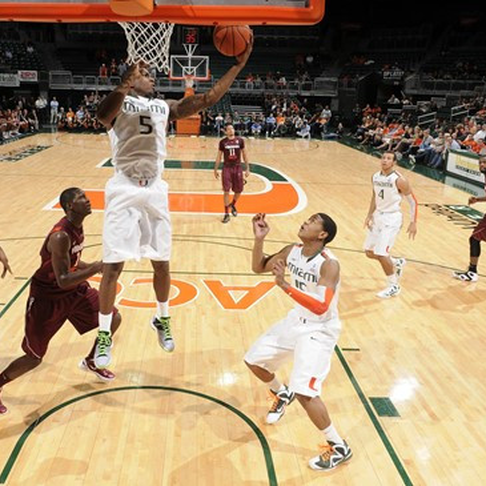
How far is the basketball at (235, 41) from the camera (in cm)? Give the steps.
Opposite edges: (213, 40), (251, 40)
Actual size: about 28.3 cm
Size in the image = 251 - 213 = 38 px
Focal length: about 570 px
Distance = focal length * actual size / size in the image = 570 * 28.3 / 38 = 424.5 cm
